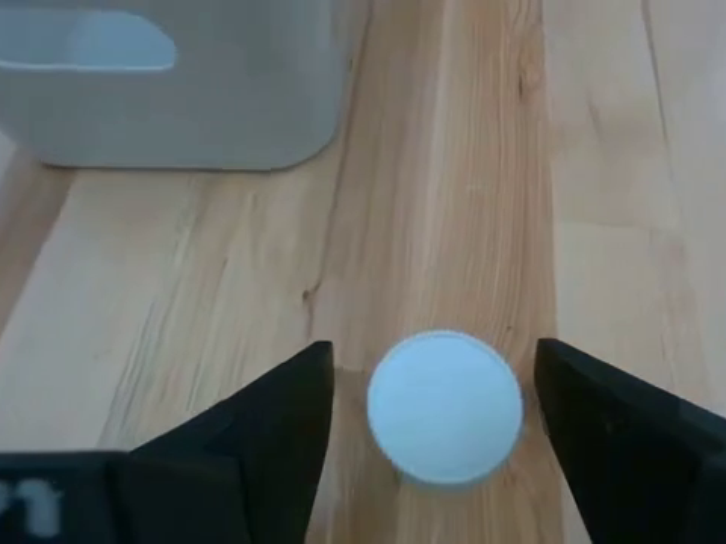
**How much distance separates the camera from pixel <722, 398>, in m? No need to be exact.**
0.14

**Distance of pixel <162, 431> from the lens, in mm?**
151

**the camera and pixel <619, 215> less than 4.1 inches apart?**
No.

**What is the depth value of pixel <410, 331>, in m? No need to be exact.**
0.16

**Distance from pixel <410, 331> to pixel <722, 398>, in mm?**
97

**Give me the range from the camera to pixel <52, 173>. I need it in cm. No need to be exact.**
20

